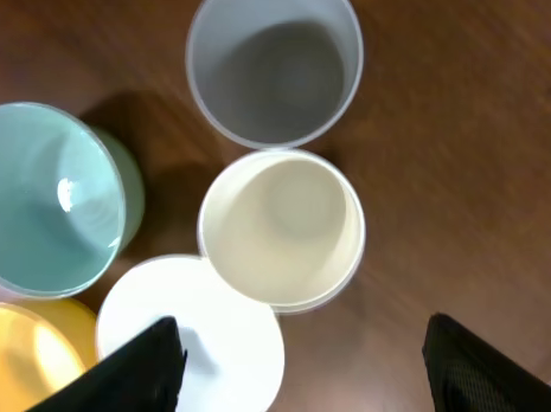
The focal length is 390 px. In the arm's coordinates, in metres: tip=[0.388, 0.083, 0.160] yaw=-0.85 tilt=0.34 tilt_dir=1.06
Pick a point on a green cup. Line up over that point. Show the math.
Green cup: pixel (42, 187)
Going straight down, the gripper lands at: (334, 220)
Error right in the image ≈ -0.216 m
Error up in the image ≈ 0.016 m
Image right, in the arm's axes = (cos(yaw), sin(yaw)) = (cos(-0.85), sin(-0.85)) = (0.660, -0.751)
Image up, in the arm's axes = (-sin(yaw), cos(yaw)) = (0.751, 0.660)
Move = error right * image right + error up * image up = -0.216 * (0.660, -0.751) + 0.016 * (0.751, 0.660) = (-0.131, 0.173) m
Target = tip + move = (0.388, 0.083) + (-0.131, 0.173) = (0.257, 0.256) m
Distance to move = sqrt((-0.131)^2 + 0.173^2) = 0.217 m
Already lined up (within 0.02 m)? 0.217 >= 0.02, so no
